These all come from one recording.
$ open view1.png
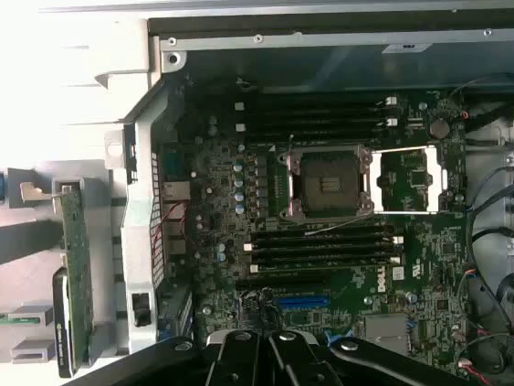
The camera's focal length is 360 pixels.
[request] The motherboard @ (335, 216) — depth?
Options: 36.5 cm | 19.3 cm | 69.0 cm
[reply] 36.5 cm
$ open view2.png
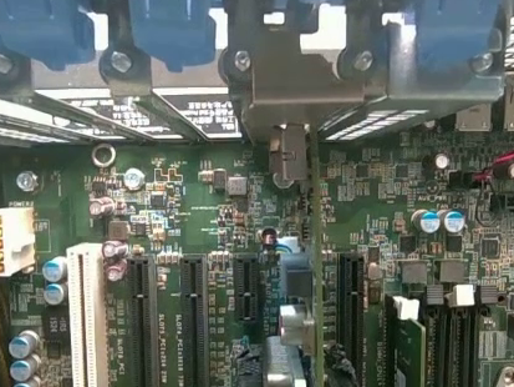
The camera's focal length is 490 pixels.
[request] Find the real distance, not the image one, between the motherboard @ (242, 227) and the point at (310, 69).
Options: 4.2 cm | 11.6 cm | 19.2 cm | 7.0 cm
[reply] 11.6 cm
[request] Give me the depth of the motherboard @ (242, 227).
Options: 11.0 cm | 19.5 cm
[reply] 19.5 cm
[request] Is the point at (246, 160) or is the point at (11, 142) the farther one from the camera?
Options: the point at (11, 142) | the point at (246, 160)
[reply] the point at (246, 160)
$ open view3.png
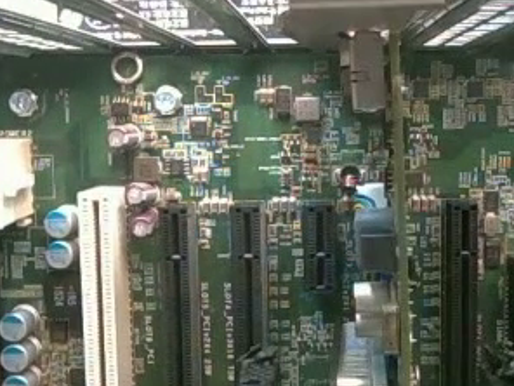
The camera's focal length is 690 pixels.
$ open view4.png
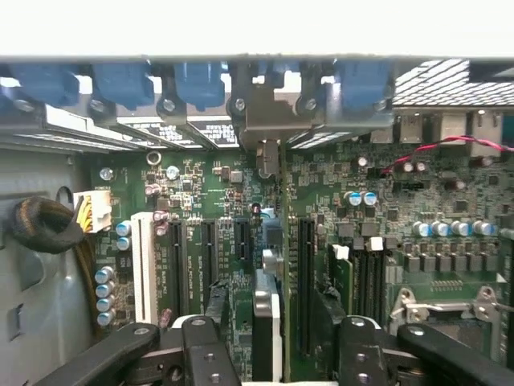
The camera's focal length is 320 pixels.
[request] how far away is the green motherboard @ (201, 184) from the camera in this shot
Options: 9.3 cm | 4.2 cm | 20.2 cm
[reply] 20.2 cm
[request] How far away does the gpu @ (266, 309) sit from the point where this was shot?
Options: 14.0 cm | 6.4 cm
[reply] 14.0 cm
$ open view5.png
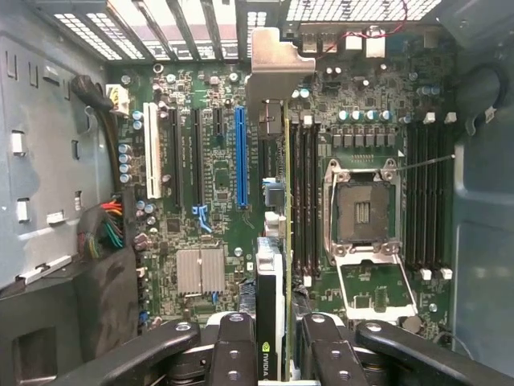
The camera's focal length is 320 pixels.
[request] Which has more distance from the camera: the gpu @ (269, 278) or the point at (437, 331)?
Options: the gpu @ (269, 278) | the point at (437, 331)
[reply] the point at (437, 331)
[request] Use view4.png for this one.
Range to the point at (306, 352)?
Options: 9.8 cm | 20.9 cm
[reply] 20.9 cm
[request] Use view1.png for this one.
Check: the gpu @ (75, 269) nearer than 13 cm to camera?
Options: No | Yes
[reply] No
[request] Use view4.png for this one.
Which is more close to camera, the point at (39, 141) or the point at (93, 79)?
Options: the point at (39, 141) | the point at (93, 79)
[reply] the point at (93, 79)
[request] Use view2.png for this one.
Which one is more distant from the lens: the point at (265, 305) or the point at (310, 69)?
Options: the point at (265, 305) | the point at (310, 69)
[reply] the point at (265, 305)
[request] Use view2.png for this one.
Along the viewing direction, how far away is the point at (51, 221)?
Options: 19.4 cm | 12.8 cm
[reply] 19.4 cm
